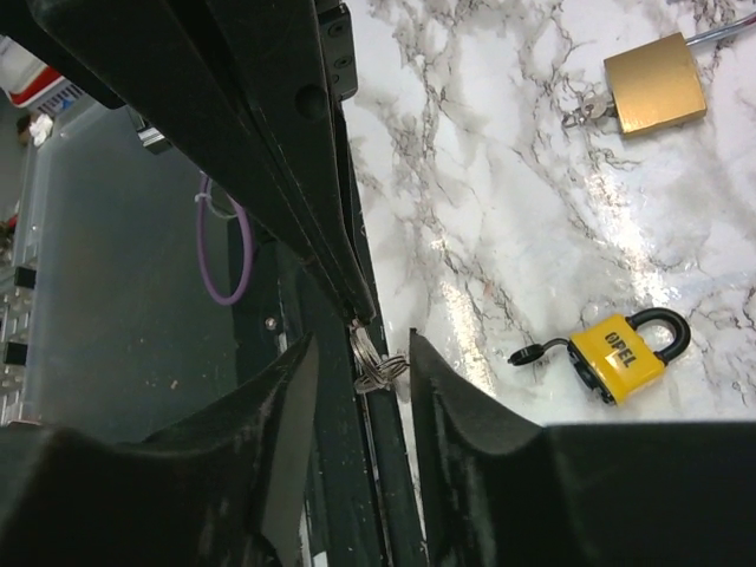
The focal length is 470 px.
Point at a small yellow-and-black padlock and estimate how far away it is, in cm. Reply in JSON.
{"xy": [612, 359], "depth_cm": 27.2}
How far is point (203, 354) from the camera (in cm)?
47.2
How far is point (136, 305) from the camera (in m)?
0.548
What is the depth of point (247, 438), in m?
0.072
